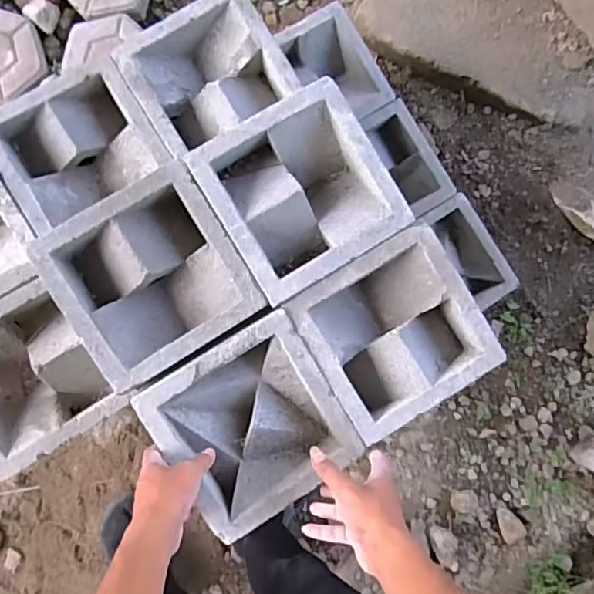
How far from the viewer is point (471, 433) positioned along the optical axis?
48.29 inches

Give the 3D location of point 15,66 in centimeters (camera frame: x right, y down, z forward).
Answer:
(-60.7, -49.6, 115.3)

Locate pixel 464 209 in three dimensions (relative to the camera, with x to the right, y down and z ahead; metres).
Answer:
(0.296, -0.155, 0.949)

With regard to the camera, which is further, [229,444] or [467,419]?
[467,419]

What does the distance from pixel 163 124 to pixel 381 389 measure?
451 mm

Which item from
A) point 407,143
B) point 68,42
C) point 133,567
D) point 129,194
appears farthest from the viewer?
point 68,42

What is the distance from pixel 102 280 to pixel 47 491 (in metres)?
0.750

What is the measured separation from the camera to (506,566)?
116.1cm

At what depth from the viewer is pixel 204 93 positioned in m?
0.737

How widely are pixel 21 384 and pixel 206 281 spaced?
0.308 meters

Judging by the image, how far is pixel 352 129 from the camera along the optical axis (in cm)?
62.8

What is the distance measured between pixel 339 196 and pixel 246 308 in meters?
0.185

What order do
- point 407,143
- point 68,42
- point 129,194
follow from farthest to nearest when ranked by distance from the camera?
1. point 68,42
2. point 407,143
3. point 129,194

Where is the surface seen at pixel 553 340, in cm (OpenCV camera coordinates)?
(59.3, 10.1, 123.8)

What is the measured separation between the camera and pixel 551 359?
48.67 inches

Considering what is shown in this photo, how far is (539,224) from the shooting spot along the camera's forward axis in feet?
4.040

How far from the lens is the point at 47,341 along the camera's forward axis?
70.8cm

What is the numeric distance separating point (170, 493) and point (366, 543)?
19.0cm

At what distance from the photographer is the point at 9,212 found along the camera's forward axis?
26.97 inches

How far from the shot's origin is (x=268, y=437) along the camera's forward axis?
2.102 ft

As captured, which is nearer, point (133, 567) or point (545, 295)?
point (133, 567)

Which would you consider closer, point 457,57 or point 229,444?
point 229,444

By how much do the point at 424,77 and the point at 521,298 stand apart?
1.796ft
